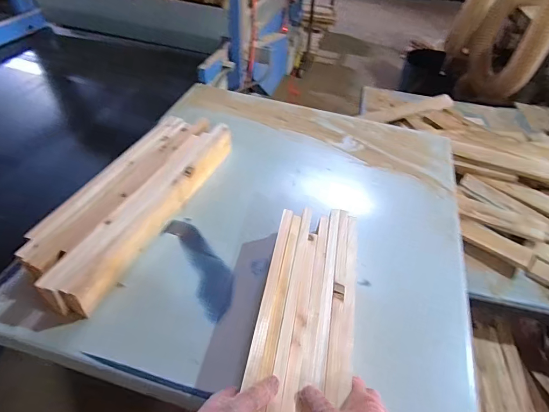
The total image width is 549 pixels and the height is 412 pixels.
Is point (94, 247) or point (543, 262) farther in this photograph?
point (543, 262)

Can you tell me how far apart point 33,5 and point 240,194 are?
1.303m

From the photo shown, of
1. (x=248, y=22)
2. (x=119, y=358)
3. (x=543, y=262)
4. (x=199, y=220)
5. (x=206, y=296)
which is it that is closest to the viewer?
(x=119, y=358)

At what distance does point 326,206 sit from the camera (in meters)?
0.852

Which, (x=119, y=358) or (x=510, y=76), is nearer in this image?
(x=119, y=358)

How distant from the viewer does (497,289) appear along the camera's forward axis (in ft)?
3.406

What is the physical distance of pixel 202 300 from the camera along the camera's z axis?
0.657 meters

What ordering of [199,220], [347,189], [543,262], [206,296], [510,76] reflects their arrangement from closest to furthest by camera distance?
[206,296] < [199,220] < [347,189] < [543,262] < [510,76]

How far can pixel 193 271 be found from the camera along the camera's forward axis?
0.694 metres

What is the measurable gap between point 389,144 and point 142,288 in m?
0.785

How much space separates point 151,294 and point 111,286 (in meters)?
0.068

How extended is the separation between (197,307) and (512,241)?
38.09 inches

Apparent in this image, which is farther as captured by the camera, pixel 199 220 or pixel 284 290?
pixel 199 220

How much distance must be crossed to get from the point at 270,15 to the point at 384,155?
127.4 cm

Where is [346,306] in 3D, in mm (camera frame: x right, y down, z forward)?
(118, 164, 592)

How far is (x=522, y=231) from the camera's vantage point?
107.5 cm

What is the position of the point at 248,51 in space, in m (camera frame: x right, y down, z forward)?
(-0.097, -0.572, 1.346)

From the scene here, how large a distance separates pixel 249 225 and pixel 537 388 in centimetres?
94.1

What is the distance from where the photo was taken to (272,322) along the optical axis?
1.799 feet

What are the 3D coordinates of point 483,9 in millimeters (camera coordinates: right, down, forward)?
(1098, -1031, 1875)

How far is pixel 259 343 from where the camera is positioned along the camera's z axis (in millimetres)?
522

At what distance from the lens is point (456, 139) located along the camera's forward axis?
135.1cm

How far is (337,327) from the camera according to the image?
0.564m
